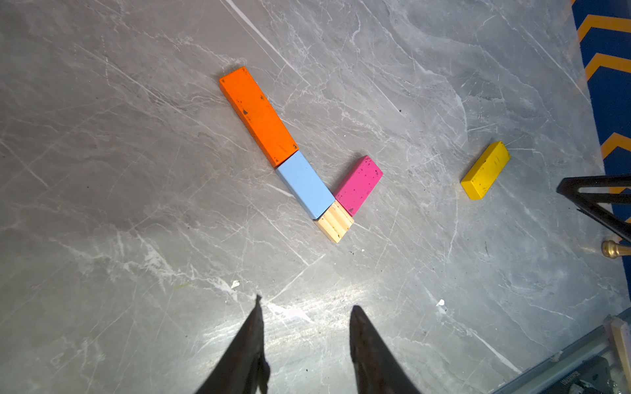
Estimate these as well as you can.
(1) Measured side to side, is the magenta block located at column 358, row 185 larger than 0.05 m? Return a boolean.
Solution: False
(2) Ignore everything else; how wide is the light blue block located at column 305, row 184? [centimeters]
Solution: 3 cm
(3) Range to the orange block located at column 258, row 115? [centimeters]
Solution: 21 cm
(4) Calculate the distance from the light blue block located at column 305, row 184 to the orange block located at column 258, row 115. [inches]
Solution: 3 in
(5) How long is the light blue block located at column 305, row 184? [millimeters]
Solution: 61 mm
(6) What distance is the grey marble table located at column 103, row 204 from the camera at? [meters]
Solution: 0.17 m
